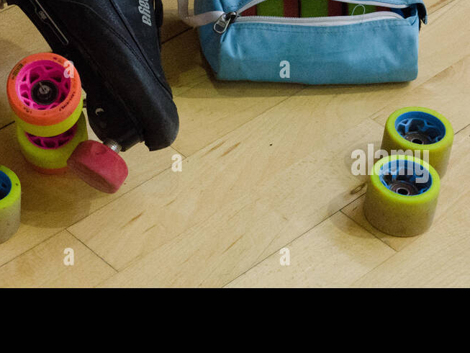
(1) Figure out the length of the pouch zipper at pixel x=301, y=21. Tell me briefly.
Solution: About 0.17 metres.
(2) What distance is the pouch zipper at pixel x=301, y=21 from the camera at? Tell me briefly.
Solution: The camera is 1.42 metres from the pouch zipper at pixel x=301, y=21.
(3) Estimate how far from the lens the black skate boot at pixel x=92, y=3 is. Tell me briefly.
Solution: The black skate boot at pixel x=92, y=3 sits about 1.31 metres away.
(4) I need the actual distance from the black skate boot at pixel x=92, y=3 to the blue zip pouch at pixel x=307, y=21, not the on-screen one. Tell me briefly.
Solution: Just about 0.21 metres.
